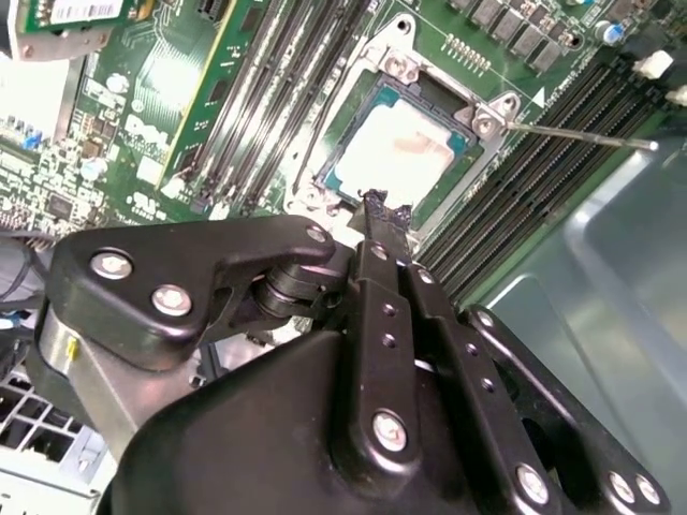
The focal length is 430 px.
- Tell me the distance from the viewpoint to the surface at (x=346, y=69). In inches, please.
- Roughly 6.9 in.
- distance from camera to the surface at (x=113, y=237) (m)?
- 0.075 m from the camera.
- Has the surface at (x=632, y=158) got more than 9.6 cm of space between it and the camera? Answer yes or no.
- yes
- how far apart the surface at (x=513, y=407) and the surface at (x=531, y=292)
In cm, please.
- The distance is about 14.4 cm.
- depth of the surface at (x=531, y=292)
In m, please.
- Roughly 0.212 m from the viewpoint.
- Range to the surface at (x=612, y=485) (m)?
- Roughly 0.079 m.
